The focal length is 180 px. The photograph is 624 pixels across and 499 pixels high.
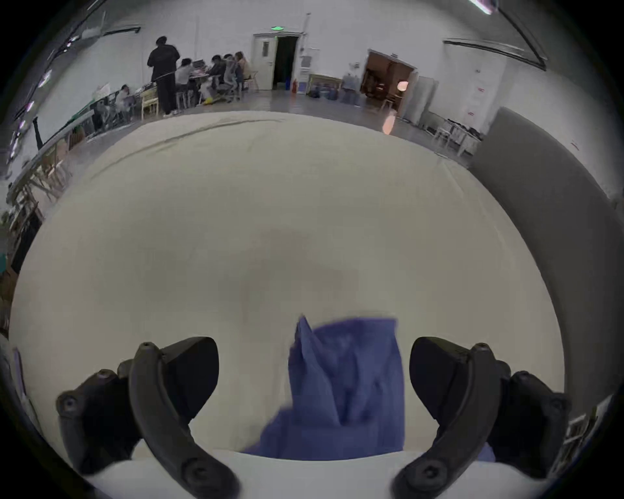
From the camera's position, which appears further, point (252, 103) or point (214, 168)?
point (252, 103)

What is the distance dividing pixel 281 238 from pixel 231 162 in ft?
0.80

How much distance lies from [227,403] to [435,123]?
7.59 metres

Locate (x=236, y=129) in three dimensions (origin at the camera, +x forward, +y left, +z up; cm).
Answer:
(48.2, 24.6, 39.1)

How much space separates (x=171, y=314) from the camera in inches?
6.12

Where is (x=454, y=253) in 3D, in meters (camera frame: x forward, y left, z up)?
(0.287, -0.271, -0.006)

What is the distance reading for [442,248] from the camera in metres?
0.29

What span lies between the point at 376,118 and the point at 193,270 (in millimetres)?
5033

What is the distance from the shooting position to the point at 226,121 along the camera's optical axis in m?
0.53

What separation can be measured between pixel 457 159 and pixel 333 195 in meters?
4.95

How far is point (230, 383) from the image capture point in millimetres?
131

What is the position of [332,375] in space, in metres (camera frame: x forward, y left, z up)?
(0.146, -0.019, -0.116)

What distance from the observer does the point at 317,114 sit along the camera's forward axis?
9.132ft

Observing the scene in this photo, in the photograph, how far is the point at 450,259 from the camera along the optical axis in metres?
0.27

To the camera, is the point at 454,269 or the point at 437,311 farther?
the point at 454,269

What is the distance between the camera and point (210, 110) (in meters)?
2.39

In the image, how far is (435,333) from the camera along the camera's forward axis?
0.19 m

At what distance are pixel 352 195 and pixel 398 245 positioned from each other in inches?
5.08

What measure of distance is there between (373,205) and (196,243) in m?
0.30

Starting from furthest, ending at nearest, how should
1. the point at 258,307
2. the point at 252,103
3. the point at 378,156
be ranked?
the point at 252,103 > the point at 378,156 > the point at 258,307

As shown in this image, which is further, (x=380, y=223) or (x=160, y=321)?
(x=380, y=223)

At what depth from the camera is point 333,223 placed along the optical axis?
0.28 m

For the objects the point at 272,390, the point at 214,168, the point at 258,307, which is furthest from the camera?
the point at 214,168
